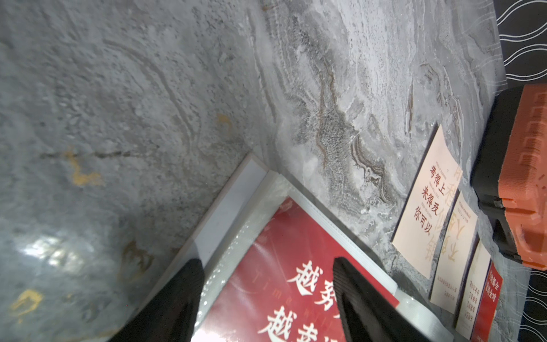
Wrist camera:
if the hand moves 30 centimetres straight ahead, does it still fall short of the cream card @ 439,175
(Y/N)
N
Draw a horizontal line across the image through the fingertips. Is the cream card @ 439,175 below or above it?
above
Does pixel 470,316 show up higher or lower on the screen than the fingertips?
lower
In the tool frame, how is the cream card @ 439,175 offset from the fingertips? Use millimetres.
209 millimetres right / 31 millimetres down / 140 millimetres forward
